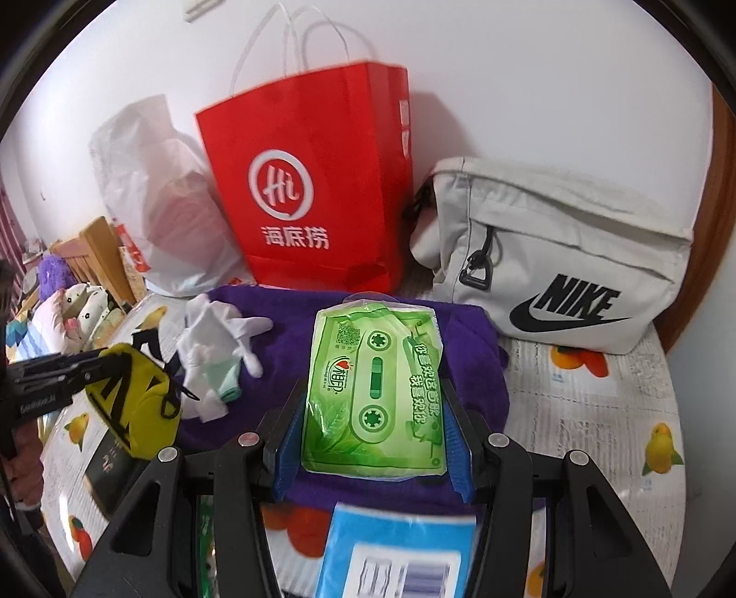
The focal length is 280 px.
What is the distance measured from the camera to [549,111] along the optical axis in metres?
0.227

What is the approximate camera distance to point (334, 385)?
0.102 m

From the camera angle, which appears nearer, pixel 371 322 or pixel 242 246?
pixel 371 322

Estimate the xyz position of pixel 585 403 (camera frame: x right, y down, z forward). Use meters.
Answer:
(0.223, 0.095, 0.226)

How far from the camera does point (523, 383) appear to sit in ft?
0.842

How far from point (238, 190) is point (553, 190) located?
34.5cm

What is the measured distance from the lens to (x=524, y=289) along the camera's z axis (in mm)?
246

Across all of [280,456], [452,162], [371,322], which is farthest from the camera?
[452,162]

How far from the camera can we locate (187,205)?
0.318m

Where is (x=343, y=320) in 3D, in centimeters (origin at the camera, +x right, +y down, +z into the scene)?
(-1.3, 0.3, 12.0)

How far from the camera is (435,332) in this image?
0.121 meters

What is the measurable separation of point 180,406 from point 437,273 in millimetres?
295

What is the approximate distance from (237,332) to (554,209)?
1.149ft

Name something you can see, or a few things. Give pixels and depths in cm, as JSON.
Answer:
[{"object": "purple towel", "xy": [285, 350], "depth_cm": 31.0}, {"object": "grey Nike bag", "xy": [552, 262], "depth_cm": 22.3}, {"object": "green tissue pack", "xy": [375, 391], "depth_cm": 10.0}]

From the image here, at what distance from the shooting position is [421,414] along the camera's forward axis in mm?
95

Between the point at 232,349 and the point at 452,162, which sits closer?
the point at 452,162

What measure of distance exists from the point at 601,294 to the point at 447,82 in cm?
29.4

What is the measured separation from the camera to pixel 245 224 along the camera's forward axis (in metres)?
0.333
